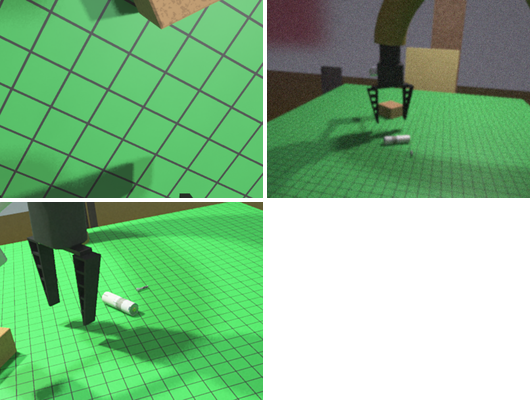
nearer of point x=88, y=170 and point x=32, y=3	Point x=32, y=3
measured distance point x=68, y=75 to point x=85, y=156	44 mm
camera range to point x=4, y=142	149 mm
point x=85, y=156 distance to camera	160 mm
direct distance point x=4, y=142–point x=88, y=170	44 mm
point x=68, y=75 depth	141 mm
